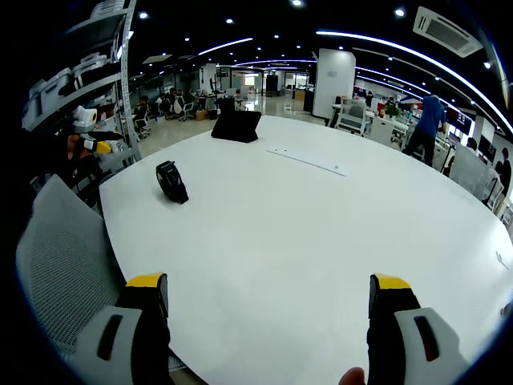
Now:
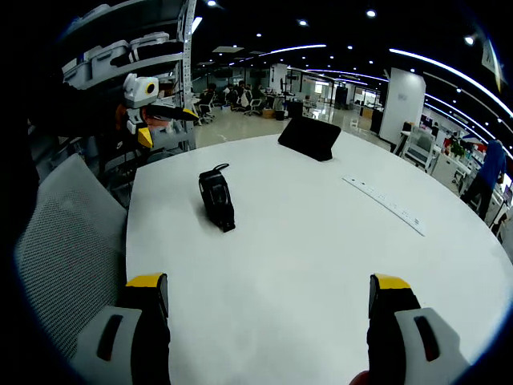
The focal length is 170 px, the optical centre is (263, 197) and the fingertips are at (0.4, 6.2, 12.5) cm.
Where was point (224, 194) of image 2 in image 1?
[176, 175]
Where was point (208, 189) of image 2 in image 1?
[164, 175]
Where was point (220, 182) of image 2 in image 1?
[172, 167]
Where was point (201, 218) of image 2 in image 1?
[163, 200]
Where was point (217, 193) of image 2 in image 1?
[171, 175]
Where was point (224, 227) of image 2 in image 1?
[181, 200]
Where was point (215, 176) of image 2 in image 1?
[168, 165]
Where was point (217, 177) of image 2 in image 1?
[169, 165]
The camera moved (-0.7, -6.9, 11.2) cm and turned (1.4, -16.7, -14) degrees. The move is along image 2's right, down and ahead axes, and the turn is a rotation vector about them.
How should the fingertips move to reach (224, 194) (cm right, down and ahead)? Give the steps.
In image 1: (176, 175)
Lens distortion: too large to triangulate
Depth: about 28.7 cm
Right of the camera = (x - centre x) * depth / focal length = (224 - 263) * 28.7 / 170 = -6.6 cm
Down from the camera = (y - centre y) * depth / focal length = (194 - 197) * 28.7 / 170 = -0.5 cm
Offset = (right, down, depth) - fingertips = (-6.6, -0.5, 28.7) - (0.4, 6.2, 12.5) = (-7.0, -6.7, 16.2) cm
If I closed now, would that point be between the fingertips? no
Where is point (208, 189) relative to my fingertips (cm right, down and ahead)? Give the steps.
In image 1: (164, 175)
Lens distortion: too large to triangulate
Depth: about 28.0 cm
Right of the camera: about -9.4 cm
Down from the camera: about -1.3 cm
Offset = (right, down, depth) - fingertips = (-9.4, -1.3, 28.0) - (0.4, 6.2, 12.5) = (-9.8, -7.5, 15.5) cm
If I closed now, would that point be between the fingertips? no
